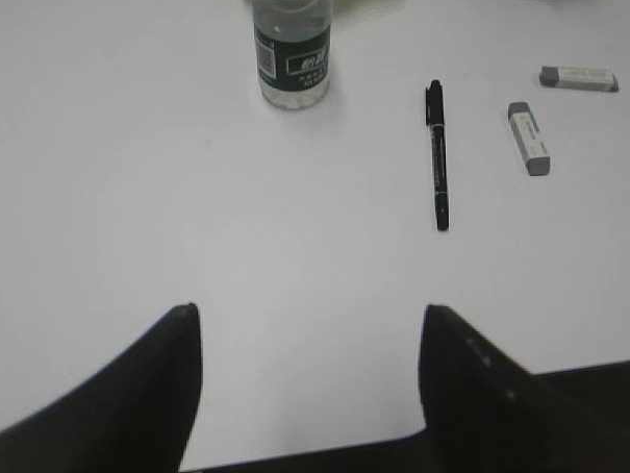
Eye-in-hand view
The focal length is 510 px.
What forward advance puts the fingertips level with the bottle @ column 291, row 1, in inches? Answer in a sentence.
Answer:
The forward offset of the bottle @ column 291, row 1 from the gripper's fingertips along the tool axis is 10.8 in.
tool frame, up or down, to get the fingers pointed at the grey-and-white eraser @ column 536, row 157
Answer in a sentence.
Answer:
In the gripper's own frame, pointing straight at the grey-and-white eraser @ column 536, row 157 requires the gripper to move down.
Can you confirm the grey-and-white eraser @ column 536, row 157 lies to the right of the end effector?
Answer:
yes
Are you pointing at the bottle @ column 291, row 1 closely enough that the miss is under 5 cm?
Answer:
no
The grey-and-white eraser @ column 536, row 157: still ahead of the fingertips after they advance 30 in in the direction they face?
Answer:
no
